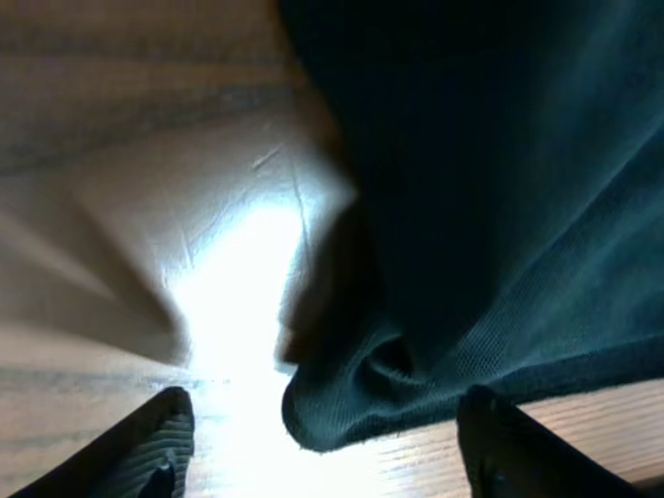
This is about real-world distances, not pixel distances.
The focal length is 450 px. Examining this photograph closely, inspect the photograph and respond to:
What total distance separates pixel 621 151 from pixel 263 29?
7.5 centimetres

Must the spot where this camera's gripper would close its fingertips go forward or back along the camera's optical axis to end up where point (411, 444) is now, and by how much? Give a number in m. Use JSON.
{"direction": "forward", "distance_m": 0.055}

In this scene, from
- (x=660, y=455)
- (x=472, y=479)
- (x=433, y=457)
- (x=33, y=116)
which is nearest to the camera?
(x=33, y=116)

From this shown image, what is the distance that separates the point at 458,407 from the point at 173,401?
0.196 feet

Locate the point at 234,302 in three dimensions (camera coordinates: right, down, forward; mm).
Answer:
(-21, 12, 99)

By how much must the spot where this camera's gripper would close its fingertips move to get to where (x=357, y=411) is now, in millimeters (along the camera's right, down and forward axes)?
(8, 6, 15)

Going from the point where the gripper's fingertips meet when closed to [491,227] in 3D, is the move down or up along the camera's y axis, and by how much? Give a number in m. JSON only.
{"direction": "up", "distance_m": 0.038}

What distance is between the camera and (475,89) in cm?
8.0

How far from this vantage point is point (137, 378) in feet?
0.340

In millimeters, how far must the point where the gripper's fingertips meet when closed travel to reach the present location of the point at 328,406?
13

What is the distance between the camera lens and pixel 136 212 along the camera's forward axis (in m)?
0.081

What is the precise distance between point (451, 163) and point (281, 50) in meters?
0.037

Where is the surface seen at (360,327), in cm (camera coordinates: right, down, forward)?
(0.6, 1.8, 10.1)

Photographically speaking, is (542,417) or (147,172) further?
(542,417)

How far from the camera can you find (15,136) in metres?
0.069

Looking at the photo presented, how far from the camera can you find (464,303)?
93 mm

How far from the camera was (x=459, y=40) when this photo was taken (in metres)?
0.076

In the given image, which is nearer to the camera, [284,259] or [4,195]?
[4,195]

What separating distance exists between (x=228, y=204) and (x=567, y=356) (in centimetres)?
10.6

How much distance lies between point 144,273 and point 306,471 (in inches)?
3.57

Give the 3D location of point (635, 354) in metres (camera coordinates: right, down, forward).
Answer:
(0.092, 0.032, 0.136)

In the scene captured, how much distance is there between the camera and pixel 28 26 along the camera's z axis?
2.45 inches

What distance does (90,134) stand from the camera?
0.072 m

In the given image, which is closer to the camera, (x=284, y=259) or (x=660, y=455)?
(x=284, y=259)

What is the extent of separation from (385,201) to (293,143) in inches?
0.83

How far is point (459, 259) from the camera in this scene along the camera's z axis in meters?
0.092

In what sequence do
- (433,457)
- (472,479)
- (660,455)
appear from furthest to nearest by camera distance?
(660,455), (433,457), (472,479)
